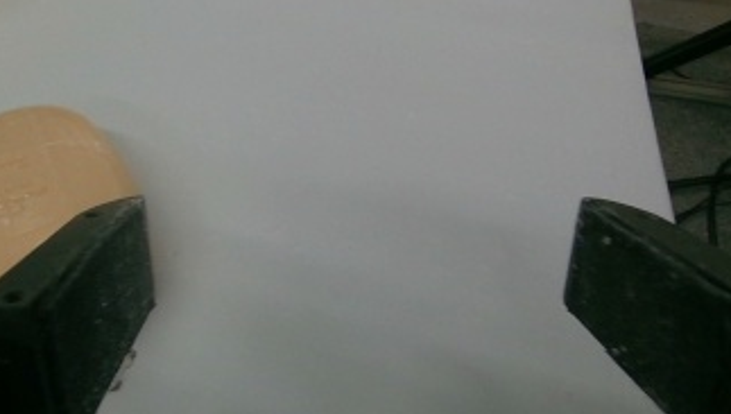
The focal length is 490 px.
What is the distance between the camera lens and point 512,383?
0.400 ft

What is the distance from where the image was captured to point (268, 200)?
0.506ft

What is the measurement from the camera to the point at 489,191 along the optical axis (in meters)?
0.159

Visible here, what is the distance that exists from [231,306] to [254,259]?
1.6cm

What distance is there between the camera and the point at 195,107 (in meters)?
0.181

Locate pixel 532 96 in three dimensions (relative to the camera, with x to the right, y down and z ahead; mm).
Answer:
(62, -42, 189)

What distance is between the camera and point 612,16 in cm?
22.3

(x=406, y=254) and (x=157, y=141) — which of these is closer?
(x=406, y=254)

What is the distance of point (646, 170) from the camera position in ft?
0.548

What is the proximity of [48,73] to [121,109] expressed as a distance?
4.7cm

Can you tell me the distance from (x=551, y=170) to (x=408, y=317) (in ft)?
0.237

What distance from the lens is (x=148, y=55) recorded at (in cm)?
20.2

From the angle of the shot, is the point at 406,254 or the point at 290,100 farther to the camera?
the point at 290,100

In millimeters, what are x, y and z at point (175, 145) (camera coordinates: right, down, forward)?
(-68, -22, 168)

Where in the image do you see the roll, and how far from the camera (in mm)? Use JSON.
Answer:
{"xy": [12, 204], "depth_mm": 126}

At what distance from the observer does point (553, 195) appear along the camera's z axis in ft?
0.522

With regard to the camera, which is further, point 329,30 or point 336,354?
point 329,30
